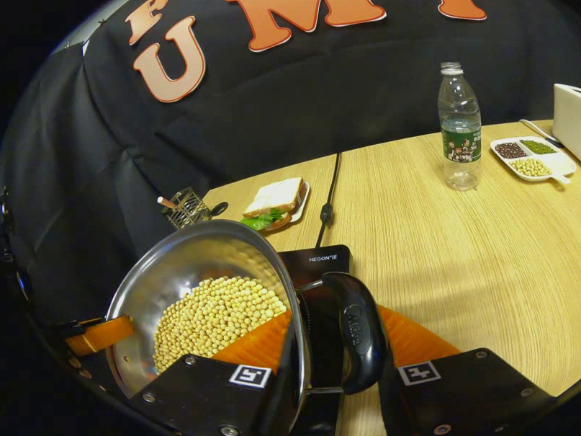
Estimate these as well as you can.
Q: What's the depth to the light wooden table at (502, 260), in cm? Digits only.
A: 17.3
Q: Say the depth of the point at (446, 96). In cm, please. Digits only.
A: 20.0
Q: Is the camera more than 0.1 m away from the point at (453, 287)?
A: yes
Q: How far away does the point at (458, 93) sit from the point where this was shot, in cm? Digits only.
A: 18.7
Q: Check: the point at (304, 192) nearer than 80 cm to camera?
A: yes
